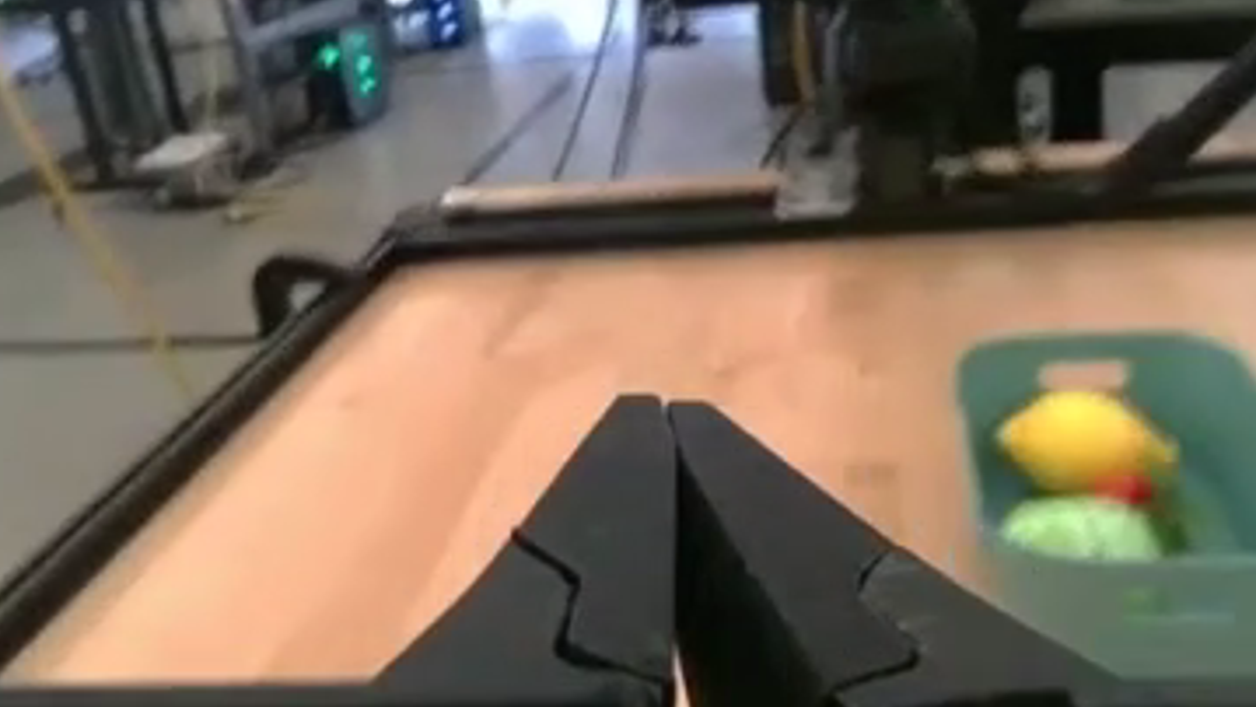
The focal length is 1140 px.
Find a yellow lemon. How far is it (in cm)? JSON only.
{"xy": [1079, 442], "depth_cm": 41.7}
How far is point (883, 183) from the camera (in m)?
0.76
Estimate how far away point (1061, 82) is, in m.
1.07
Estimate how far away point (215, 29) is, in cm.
475.6
